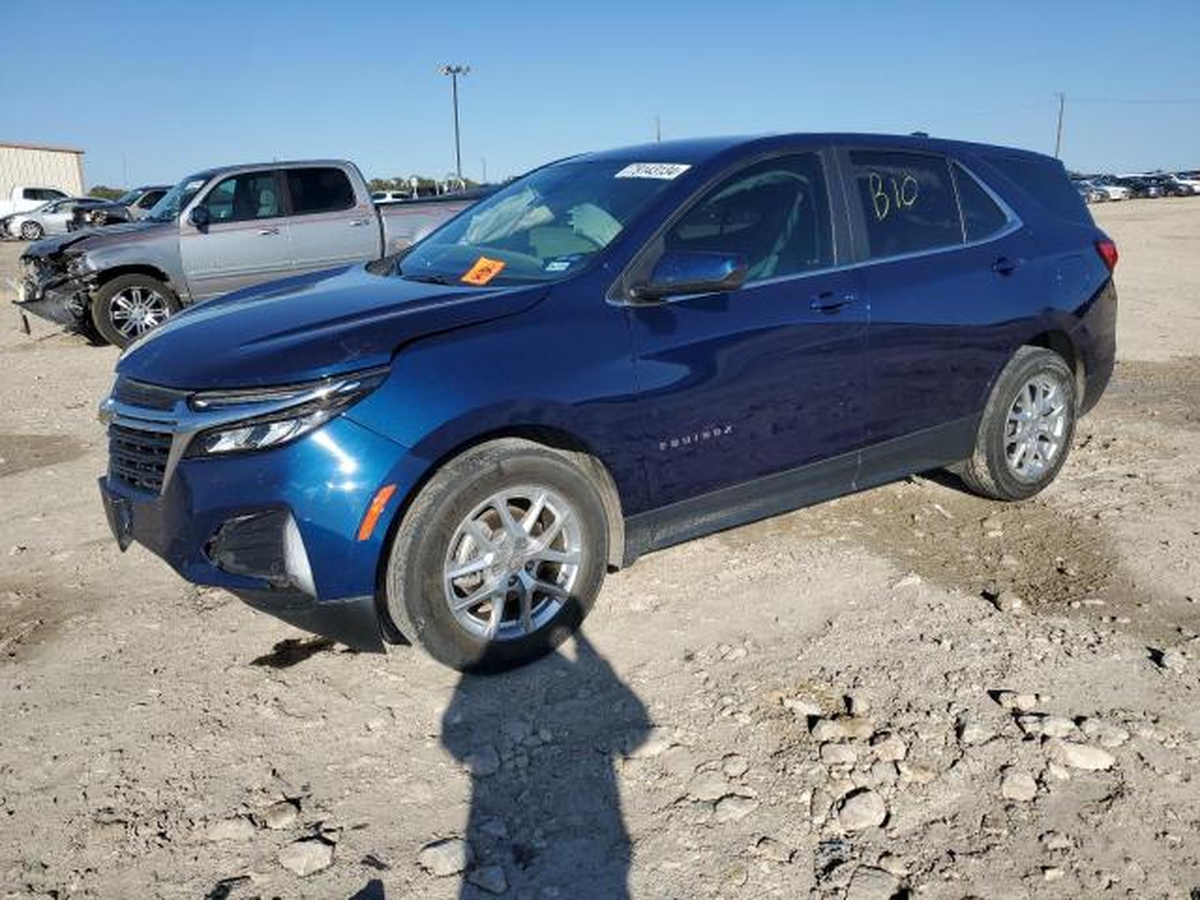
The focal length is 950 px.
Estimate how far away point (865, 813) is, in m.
2.504
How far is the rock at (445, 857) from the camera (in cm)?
237.1
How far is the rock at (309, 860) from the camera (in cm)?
237.7
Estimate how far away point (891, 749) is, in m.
2.771
